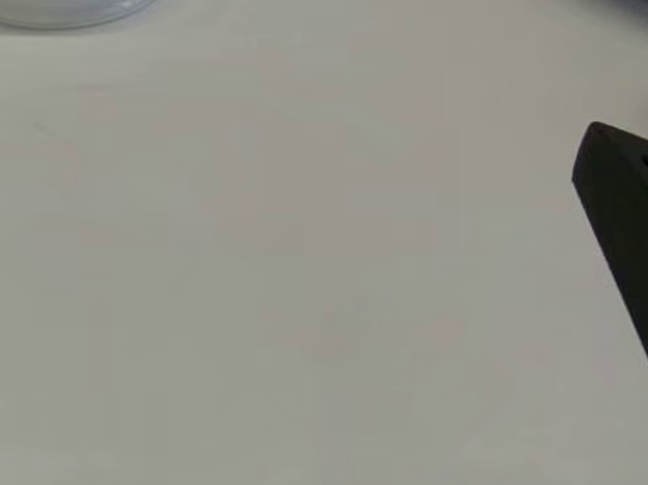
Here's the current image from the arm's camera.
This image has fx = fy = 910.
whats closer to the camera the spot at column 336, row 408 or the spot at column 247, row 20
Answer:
the spot at column 336, row 408
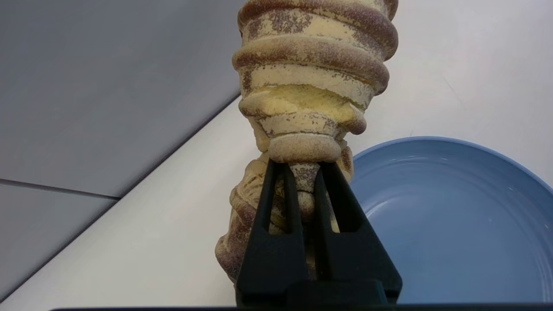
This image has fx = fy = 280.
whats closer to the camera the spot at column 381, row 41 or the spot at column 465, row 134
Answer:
the spot at column 381, row 41
